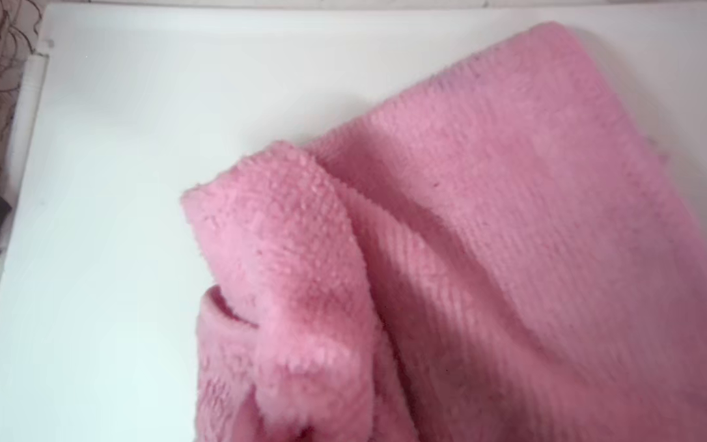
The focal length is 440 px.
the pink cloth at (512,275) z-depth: 10.8 cm
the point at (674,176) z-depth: 12.1 cm
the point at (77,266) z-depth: 13.7 cm
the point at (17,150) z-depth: 14.6 cm
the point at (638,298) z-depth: 10.5 cm
